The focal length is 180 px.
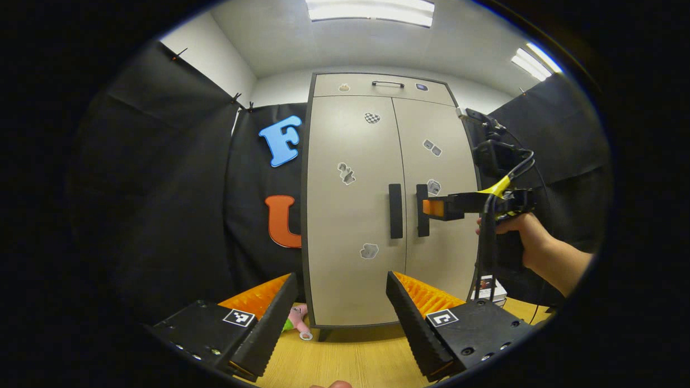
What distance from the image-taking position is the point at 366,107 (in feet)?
1.56

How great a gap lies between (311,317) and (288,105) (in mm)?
1237

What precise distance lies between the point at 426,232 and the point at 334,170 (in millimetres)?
296

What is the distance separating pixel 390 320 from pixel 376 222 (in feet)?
1.18

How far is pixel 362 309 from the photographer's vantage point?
40.8 cm

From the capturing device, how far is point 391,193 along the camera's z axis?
42.3cm

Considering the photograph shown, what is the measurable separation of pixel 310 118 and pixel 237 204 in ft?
2.24

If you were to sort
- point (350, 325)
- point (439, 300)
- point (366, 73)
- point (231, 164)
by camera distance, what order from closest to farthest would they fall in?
point (439, 300) < point (350, 325) < point (366, 73) < point (231, 164)

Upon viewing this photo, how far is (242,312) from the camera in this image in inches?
2.56

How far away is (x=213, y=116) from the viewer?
0.65 m

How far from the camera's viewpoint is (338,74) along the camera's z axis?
501 mm

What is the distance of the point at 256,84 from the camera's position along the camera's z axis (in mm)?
1467

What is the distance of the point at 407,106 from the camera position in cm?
47.7

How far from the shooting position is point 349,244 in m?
0.43

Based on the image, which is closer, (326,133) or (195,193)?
(326,133)

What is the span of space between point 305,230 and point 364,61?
197.4 centimetres

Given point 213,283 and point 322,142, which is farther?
point 213,283

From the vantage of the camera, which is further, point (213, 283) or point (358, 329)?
point (213, 283)

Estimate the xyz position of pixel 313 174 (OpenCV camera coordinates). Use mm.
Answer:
(-81, -57, 447)

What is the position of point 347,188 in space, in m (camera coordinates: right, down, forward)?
(0.006, -0.017, 0.443)

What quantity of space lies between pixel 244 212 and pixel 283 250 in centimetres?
31.4

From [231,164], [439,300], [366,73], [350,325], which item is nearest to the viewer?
[439,300]

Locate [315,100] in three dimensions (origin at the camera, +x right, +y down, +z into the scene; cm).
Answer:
(-9.1, -32.7, 47.9)
